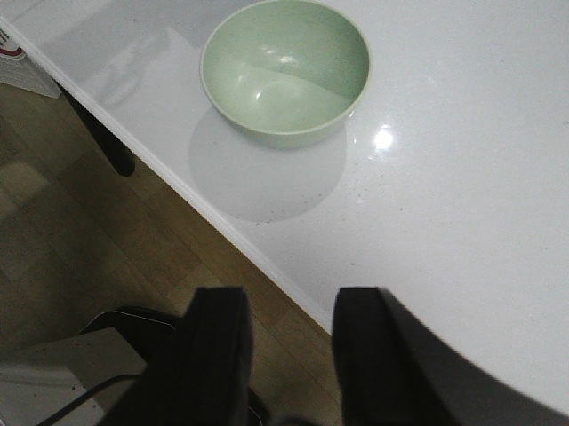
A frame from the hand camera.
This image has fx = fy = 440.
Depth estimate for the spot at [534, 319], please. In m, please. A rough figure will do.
0.31
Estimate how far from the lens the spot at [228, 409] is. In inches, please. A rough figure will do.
3
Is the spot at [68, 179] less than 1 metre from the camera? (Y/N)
N
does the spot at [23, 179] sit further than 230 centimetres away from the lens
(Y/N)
N
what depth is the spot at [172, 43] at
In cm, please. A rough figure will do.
43
